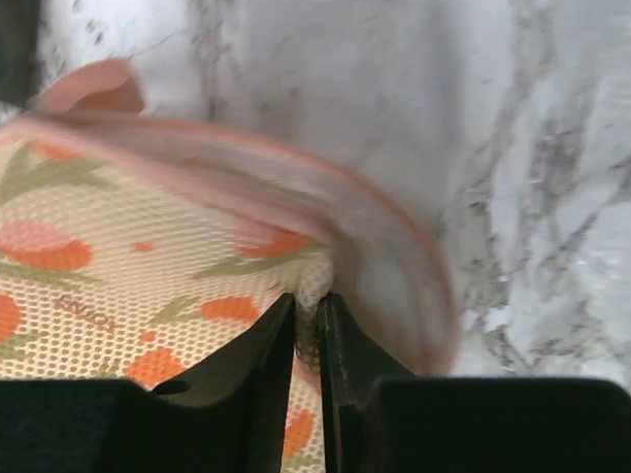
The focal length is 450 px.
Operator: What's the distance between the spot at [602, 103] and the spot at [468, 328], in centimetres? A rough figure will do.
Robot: approx 9 cm
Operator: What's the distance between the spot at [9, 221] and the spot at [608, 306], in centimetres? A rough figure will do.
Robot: approx 20 cm
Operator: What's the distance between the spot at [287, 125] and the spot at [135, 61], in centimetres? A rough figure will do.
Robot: approx 8 cm
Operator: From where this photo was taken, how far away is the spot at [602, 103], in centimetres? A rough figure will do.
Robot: Depth: 14 cm.
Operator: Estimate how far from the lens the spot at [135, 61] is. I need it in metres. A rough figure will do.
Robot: Looks like 0.21 m.
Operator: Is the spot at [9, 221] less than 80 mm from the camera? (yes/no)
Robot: No
